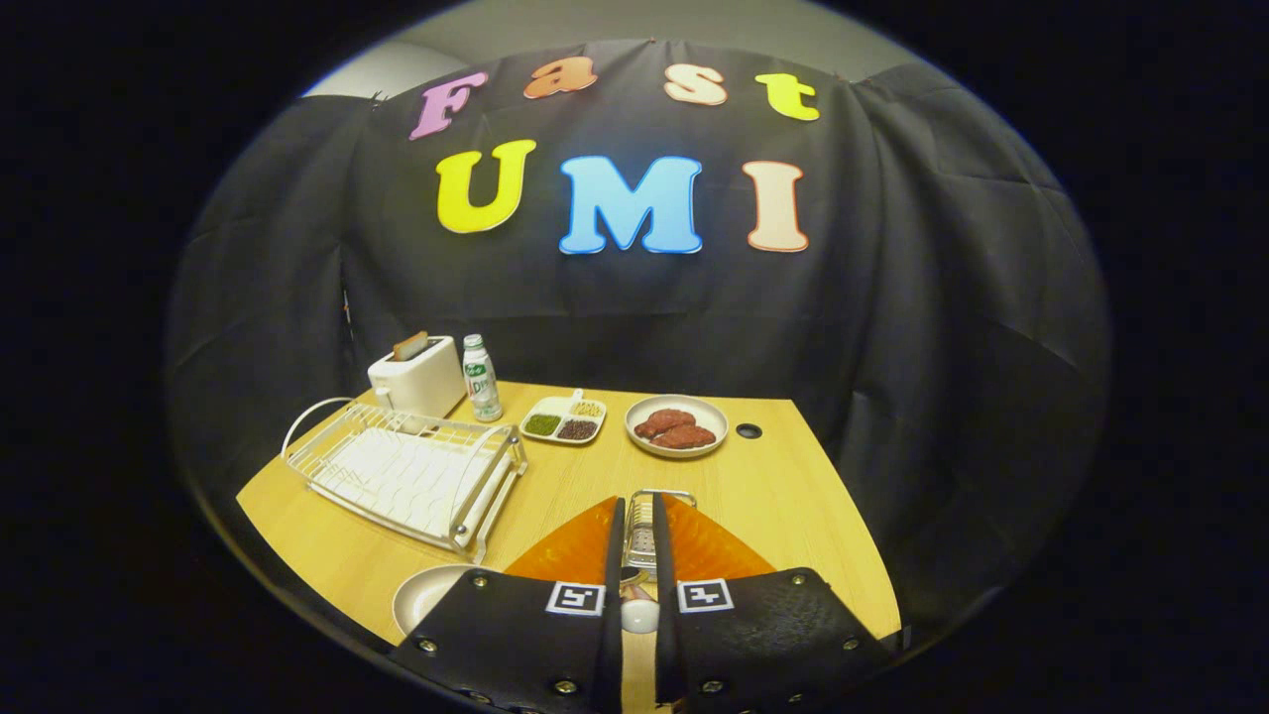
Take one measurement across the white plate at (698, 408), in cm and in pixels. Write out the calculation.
True span ≈ 19.8 cm
Opposite edges: (626, 426), (728, 426)
Apparent span = 728 - 626 = 102 px
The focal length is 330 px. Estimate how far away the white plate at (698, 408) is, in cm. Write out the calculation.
Depth = focal length × true span / apparent span = 330 × 19.8 / 102 = 64.1 cm
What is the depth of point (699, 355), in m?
0.846
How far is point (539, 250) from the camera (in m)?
0.737
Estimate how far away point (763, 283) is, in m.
0.764
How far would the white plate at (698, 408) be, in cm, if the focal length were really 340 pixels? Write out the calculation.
Depth = focal length × true span / apparent span = 340 × 19.8 / 102 = 66.0 cm
